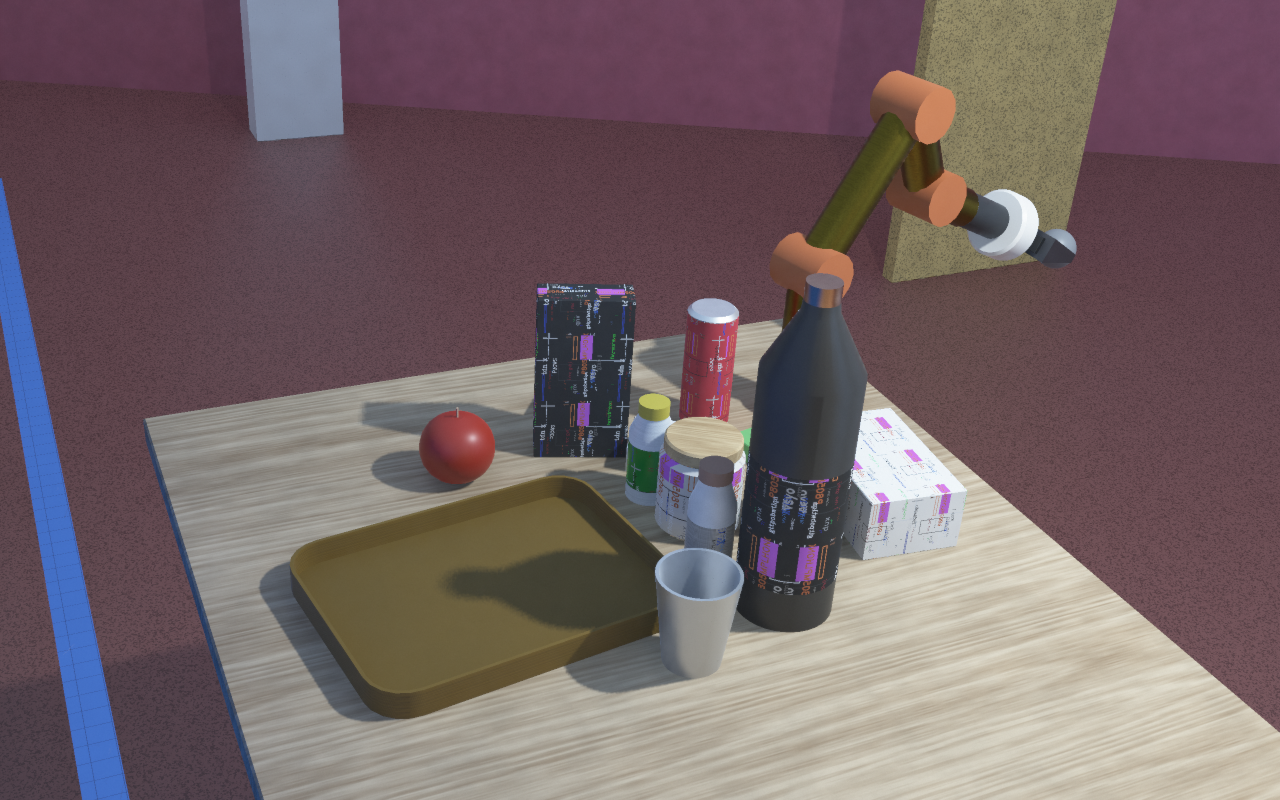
Who is nearer to the camera, the bottle at 646,448 or the cup at 694,619?
the cup
I need to know: is pixel 472,265 over 6 metres from the camera? Write 1 for yes and 0 for no.
0
Checking: how far is pixel 702,590 from my camera right now?
1.20 metres
If I'm looking through this camera, how far away is the tray at 477,593?
1.25 metres
Find the depth of pixel 892,749.
1.12 metres
Determine whether pixel 493,772 is positioned at a distance of less than 0.5 metres from the camera. Write 1 for yes and 0 for no.
0
Please estimate how far pixel 702,590 lies from pixel 892,749.
0.20 metres
